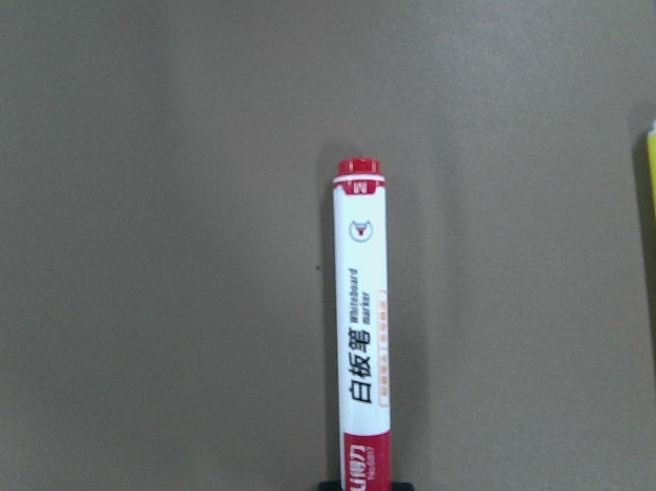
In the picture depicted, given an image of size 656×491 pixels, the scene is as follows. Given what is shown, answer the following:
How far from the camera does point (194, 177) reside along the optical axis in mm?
166

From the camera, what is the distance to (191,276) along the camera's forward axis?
16.5 centimetres

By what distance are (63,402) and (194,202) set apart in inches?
3.13

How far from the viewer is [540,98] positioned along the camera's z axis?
167 mm

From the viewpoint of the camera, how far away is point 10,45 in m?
0.167

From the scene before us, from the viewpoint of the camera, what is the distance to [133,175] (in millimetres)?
166

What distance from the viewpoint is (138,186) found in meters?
0.166

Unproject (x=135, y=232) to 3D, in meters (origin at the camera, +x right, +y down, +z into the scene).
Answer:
(-0.065, -0.004, 0.165)

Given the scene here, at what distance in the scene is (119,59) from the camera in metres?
0.167

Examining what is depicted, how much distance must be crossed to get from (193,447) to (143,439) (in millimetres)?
17

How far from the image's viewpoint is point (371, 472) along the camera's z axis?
5.61 inches

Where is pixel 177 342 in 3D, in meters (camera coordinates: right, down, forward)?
(-0.050, 0.032, 0.164)

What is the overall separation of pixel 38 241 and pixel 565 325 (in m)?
0.179

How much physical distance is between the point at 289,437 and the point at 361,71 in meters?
0.126

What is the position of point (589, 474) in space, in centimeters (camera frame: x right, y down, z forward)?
(8.7, 7.6, 16.2)

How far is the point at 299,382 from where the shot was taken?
0.535 ft

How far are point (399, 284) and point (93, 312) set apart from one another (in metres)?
0.103

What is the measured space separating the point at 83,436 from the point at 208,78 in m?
0.127
